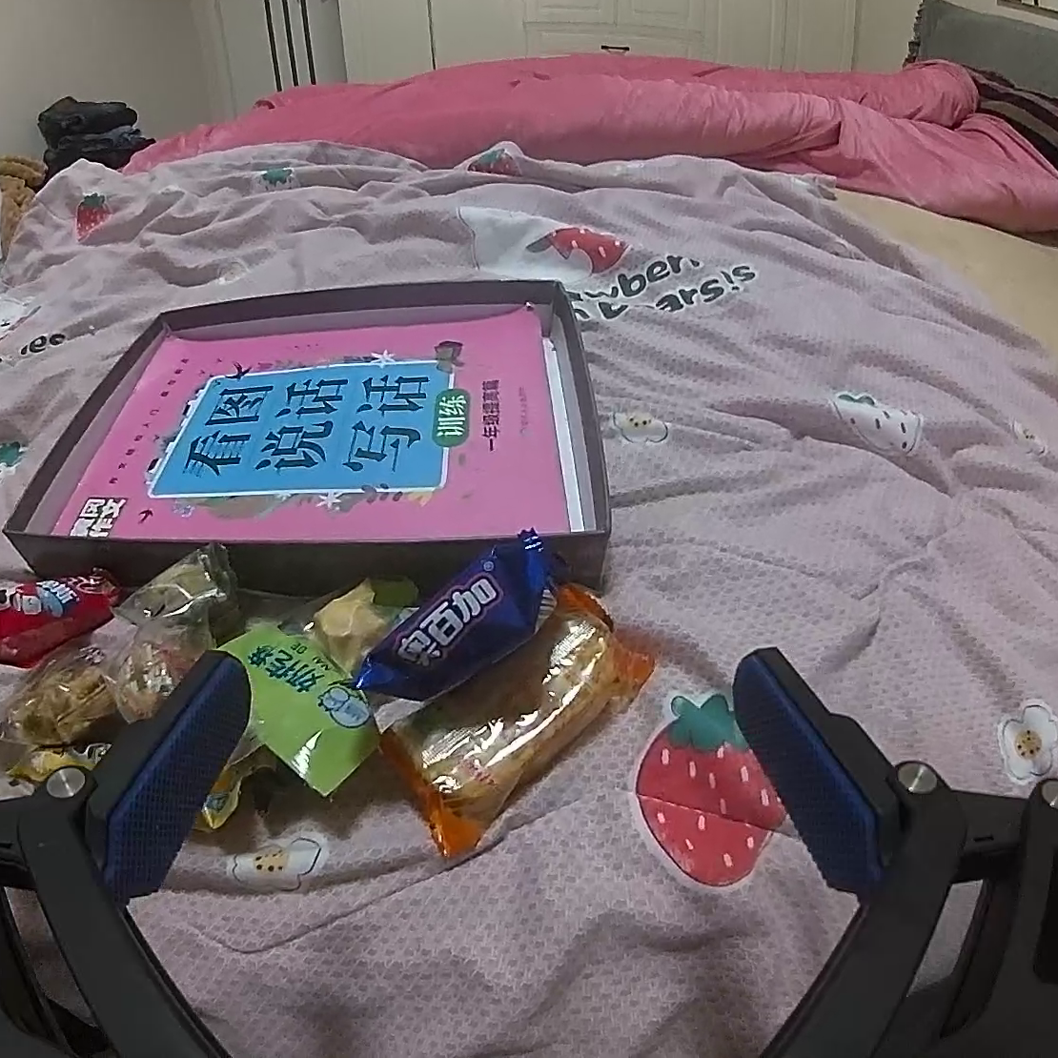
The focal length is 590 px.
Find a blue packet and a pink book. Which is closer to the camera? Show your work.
Blue packet: pixel (468, 629), depth ≈ 16.2 cm
Pink book: pixel (331, 440), depth ≈ 30.6 cm
Depths: 16.2 < 30.6
Closer: blue packet
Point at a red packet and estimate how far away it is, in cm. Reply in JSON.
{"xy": [41, 609], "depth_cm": 19.4}
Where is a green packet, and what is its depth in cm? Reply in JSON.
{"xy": [301, 701], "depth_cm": 18.1}
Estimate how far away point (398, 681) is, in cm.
16.2
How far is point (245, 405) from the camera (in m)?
0.335
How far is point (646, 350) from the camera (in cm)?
34.9
